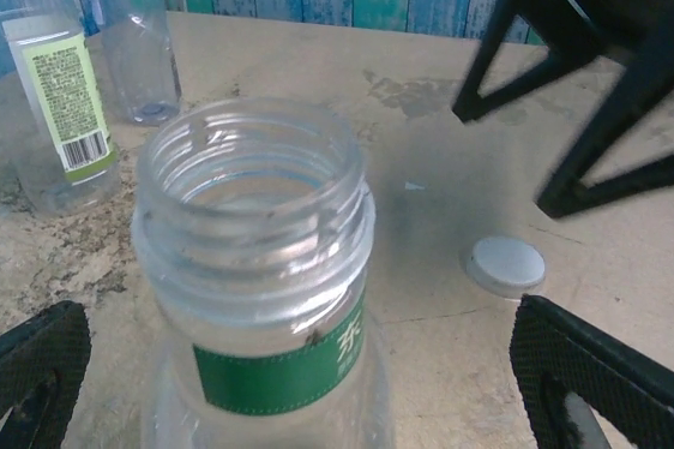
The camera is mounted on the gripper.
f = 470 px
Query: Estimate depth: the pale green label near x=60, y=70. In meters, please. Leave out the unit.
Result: 0.265
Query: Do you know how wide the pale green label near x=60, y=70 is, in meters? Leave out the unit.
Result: 0.033
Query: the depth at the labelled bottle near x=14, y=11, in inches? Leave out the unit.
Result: 9.5
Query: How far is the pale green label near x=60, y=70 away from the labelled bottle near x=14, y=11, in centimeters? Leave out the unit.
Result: 3.7
